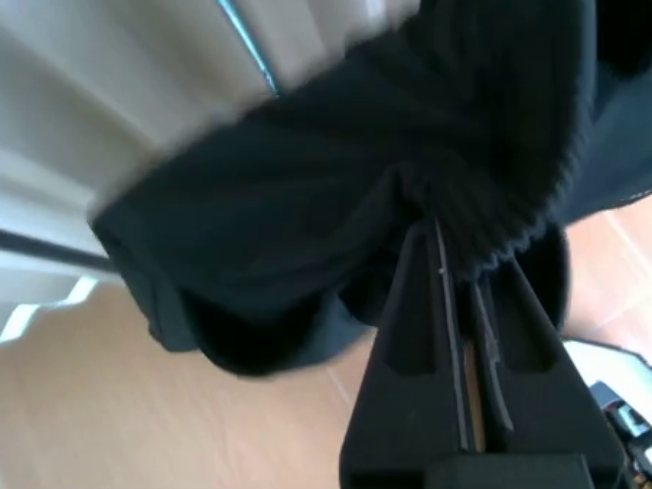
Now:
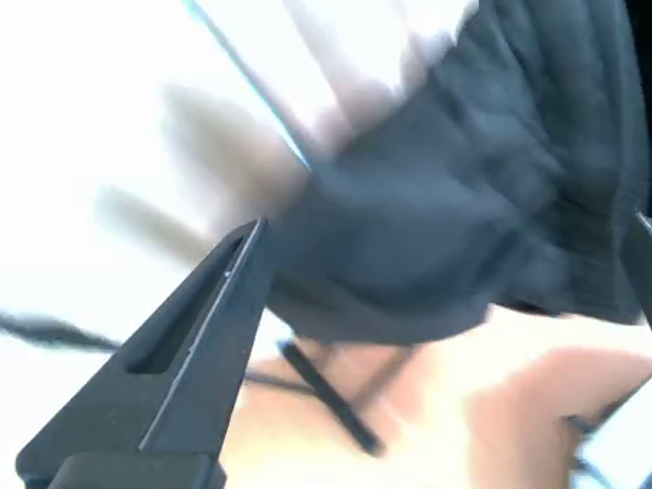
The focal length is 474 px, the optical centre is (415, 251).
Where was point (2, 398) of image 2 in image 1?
out of view
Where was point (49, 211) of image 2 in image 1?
out of view
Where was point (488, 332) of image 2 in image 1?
hidden
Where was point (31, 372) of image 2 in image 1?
out of view
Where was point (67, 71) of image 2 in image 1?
out of view
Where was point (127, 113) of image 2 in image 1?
out of view
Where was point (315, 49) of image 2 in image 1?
out of view
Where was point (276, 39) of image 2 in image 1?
out of view
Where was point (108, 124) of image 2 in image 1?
out of view
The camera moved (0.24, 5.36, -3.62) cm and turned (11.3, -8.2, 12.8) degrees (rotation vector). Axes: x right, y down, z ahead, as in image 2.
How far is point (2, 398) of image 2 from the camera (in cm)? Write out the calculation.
Match in image 1: out of view, so can't triangulate
Depth by eye ≈ 80.0 cm
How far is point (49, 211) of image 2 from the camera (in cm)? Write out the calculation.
Match in image 1: out of view, so can't triangulate
Depth by eye ≈ 64.8 cm
